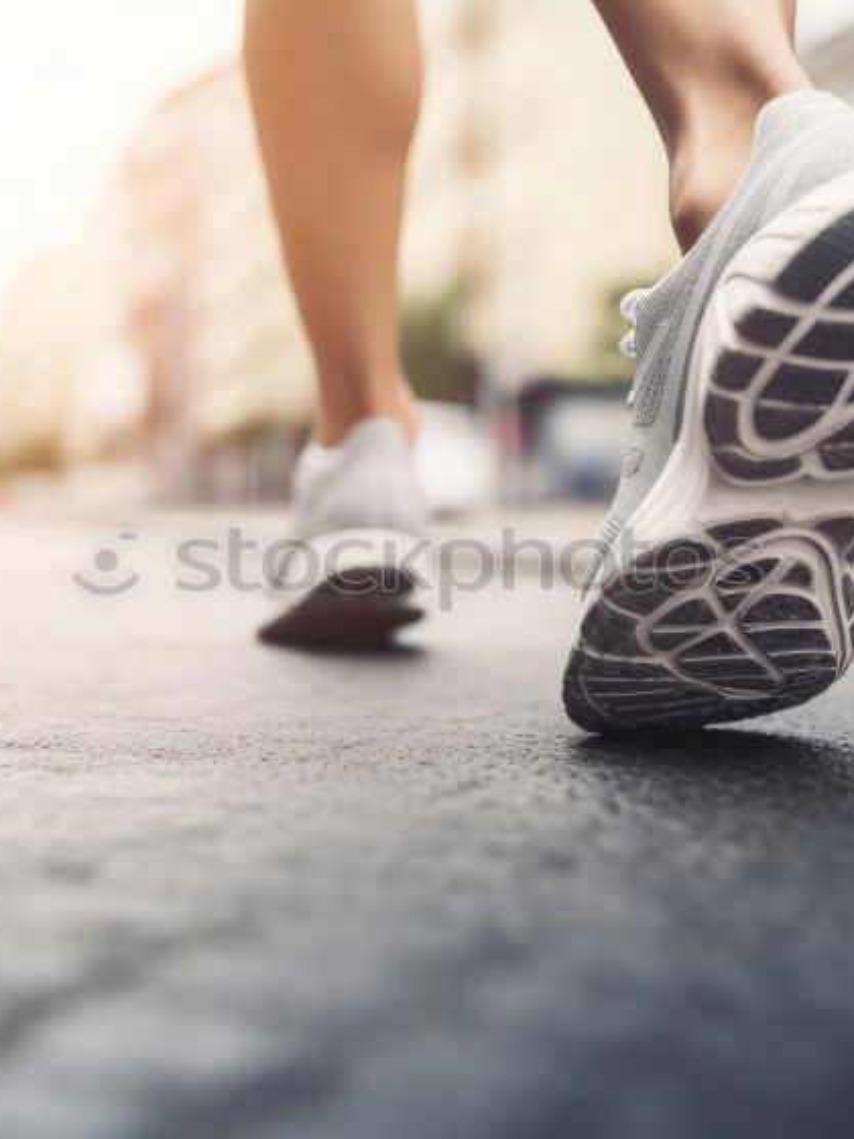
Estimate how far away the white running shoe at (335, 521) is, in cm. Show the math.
Edges: (373, 418), (373, 653)
Actual span across the line of sight ≈ 35.7 cm
Span in pixels = 653 − 418 = 235 px
Focal length ≈ 1600 px
Depth = focal length × actual span ÷ span in pixels = 1600 × 35.7 ÷ 235 = 243.1 cm
